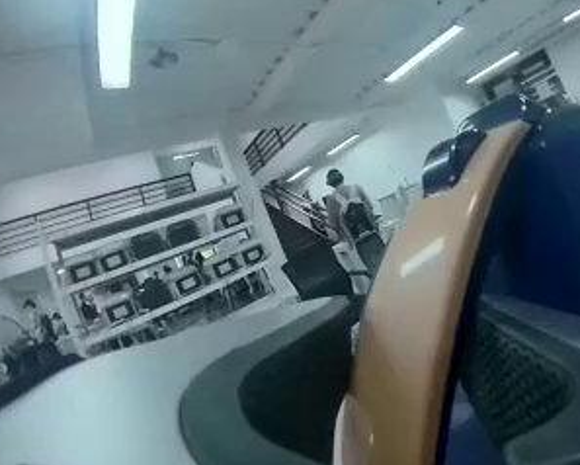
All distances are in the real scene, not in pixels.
The spot at pixel [188, 34] and the spot at pixel [243, 100] sit about 1.47 metres from each other.
Comparing the spot at pixel [340, 104] and the spot at pixel [243, 100], the more distant object is the spot at pixel [340, 104].
Of the two, the spot at pixel [188, 34] and the spot at pixel [135, 98], the farther is the spot at pixel [135, 98].
Relative to the camera, the spot at pixel [145, 145] sits at a depth of 3.22 metres.
A straight line from the spot at pixel [135, 98] to the spot at pixel [248, 49] would be 1.17 metres long.
